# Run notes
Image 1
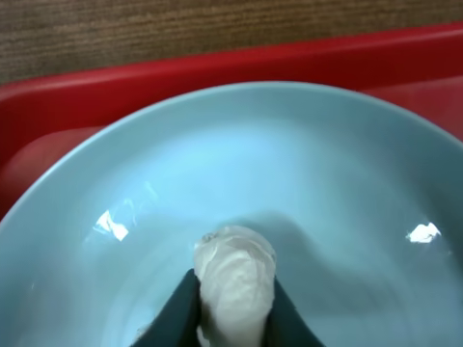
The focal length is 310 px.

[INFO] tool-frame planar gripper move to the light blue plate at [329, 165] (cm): 3.2 to the right and 3.0 up
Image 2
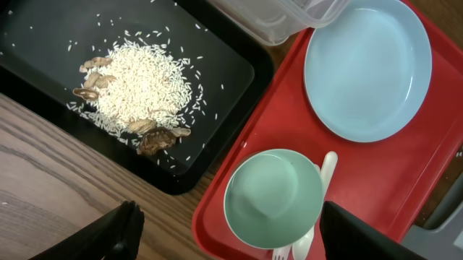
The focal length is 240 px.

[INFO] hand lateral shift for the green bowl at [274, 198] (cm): 5.6 to the right
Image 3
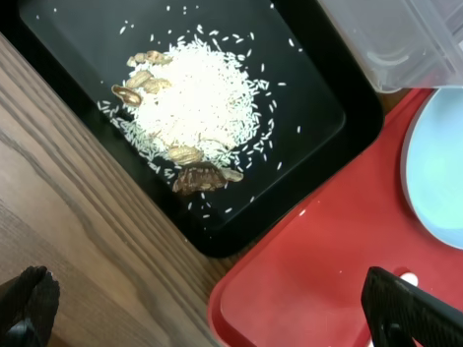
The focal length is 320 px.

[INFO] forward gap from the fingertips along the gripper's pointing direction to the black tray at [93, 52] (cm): 19.6
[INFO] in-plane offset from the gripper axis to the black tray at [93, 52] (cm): 9.2 to the left and 4.6 up
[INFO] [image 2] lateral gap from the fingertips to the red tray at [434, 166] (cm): 30.8 to the right
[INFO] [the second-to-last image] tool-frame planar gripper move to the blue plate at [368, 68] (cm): 18.4 to the right and 0.9 up
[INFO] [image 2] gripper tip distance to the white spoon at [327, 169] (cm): 25.9
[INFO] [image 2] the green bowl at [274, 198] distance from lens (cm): 31.2
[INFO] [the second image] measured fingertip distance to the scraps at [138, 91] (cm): 21.2
